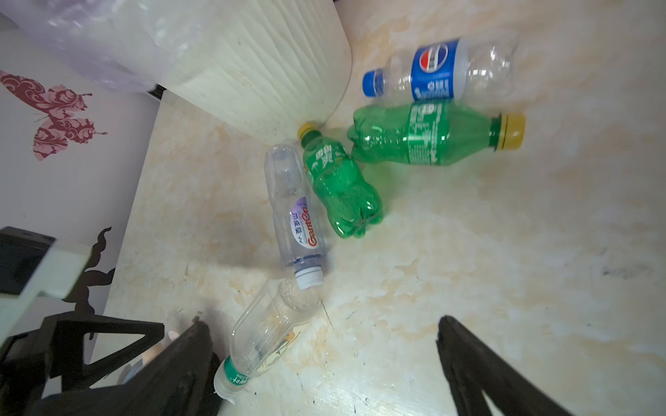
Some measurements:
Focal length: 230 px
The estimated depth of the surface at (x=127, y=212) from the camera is 653 millimetres.
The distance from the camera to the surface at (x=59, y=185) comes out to 544 millimetres.
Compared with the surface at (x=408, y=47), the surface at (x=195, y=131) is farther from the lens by 223 millimetres.
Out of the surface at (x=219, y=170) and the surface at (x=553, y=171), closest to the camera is the surface at (x=553, y=171).
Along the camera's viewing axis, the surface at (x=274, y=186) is 310 millimetres out.
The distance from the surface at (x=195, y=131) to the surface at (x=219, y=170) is 153 millimetres.
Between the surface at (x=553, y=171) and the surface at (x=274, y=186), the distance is 292 millimetres.
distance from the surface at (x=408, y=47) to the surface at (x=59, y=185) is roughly 782 millimetres
